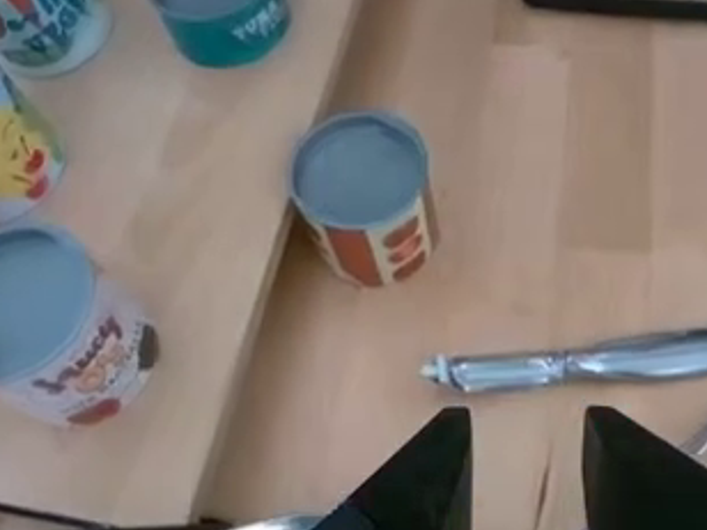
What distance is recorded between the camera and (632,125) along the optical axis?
1.287 feet

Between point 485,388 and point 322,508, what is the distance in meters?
0.09

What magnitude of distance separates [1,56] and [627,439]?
400mm

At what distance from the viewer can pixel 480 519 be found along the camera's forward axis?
1.019 feet

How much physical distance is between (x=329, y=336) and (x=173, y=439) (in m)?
0.09

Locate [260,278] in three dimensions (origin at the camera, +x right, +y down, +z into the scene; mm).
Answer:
(-39, 7, 334)

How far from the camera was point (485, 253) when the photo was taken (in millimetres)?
371

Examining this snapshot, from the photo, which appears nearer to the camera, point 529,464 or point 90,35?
point 529,464

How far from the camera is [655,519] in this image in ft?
0.23

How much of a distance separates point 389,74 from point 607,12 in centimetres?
13.4

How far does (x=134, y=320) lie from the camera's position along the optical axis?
0.31m

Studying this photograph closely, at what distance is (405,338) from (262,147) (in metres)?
0.11

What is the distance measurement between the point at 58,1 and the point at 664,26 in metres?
0.32

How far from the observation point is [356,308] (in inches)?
14.54

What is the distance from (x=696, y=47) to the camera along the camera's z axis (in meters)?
0.41

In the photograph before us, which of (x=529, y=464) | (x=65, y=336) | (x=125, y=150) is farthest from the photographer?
(x=125, y=150)

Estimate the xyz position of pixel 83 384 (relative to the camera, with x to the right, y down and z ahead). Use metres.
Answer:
(-0.098, 0.045, 0.288)

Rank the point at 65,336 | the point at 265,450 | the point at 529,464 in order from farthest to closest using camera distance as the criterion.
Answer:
the point at 265,450, the point at 529,464, the point at 65,336

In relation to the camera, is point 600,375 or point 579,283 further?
point 579,283

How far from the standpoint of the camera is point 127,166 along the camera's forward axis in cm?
37.5

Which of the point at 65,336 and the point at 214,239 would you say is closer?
the point at 65,336

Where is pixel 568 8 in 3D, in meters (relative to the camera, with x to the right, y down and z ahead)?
(0.128, -0.152, 0.436)

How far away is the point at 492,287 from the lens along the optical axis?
0.36 meters
